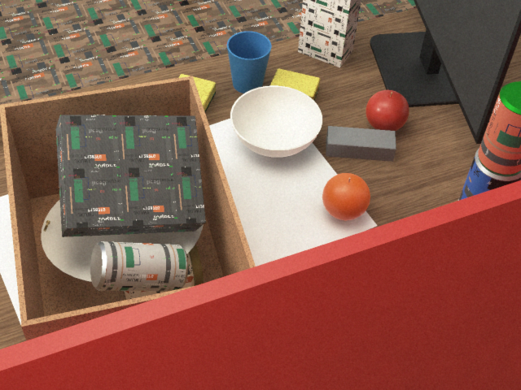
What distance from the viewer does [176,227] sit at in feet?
3.862

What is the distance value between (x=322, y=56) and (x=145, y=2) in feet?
4.321

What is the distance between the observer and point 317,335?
2.806 feet

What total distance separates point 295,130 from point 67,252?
51.2cm

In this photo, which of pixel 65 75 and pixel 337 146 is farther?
pixel 65 75

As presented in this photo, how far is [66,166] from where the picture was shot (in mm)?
1123

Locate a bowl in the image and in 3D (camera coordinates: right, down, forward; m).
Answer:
[276, 120], at (0.030, -0.142, 1.525)

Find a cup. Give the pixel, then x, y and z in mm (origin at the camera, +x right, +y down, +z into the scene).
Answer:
(248, 69), at (-22, -239, 1521)

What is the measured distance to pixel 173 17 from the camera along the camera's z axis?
2741 millimetres

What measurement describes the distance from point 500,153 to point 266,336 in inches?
18.55

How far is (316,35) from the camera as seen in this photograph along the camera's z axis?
161.4 cm

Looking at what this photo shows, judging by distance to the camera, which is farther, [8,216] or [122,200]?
[8,216]

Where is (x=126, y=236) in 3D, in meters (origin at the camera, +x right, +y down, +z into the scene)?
(-0.207, 0.065, 1.240)

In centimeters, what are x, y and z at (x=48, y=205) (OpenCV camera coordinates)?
(-36.3, 1.7, 137.3)

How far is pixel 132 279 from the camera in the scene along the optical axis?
107.4cm

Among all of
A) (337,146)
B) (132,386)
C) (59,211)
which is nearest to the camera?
(132,386)

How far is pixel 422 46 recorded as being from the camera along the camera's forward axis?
5.363 ft

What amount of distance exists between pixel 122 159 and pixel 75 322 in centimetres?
26.3

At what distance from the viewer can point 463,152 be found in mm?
1502
